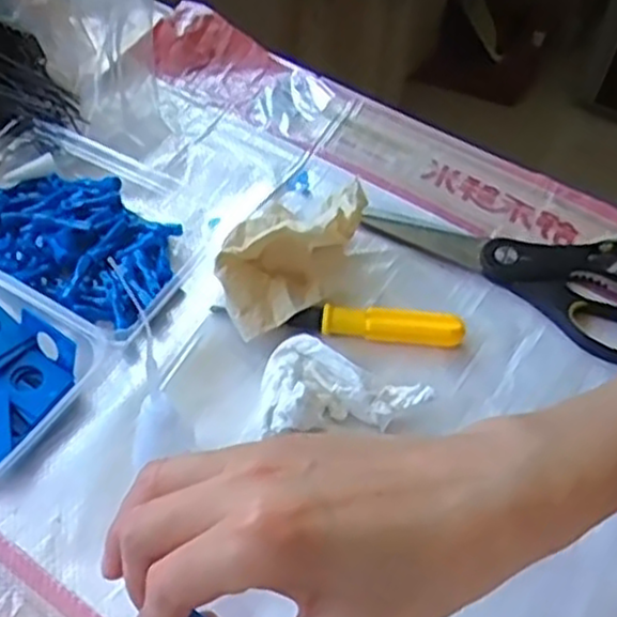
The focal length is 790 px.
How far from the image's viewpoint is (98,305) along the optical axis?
0.457 m

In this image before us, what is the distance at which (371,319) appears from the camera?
0.455 m

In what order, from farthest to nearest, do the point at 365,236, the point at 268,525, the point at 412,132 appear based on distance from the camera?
1. the point at 412,132
2. the point at 365,236
3. the point at 268,525

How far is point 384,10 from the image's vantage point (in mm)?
1555

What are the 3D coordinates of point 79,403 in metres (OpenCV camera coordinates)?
(-0.127, 0.053, 0.427)

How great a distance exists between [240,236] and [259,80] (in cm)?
18.7

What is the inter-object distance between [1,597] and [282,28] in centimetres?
136.9

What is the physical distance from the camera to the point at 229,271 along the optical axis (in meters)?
0.450

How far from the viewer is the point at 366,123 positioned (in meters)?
0.587

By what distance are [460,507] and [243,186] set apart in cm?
33.4

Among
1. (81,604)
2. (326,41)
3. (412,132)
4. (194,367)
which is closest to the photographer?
(81,604)

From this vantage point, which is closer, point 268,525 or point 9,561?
point 268,525

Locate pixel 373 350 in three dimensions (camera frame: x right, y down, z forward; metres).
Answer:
(0.038, 0.025, 0.464)

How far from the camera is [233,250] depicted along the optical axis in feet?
1.487

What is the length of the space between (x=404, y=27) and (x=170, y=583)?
1529mm

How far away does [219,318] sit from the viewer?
0.461 m

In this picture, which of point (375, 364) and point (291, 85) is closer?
point (375, 364)

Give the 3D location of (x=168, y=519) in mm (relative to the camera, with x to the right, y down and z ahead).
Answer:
(-48, 72, 265)

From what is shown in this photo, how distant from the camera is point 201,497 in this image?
0.861 ft

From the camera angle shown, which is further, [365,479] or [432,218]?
[432,218]

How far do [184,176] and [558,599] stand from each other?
351 mm

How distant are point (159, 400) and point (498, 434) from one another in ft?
0.506

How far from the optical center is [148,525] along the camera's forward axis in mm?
268
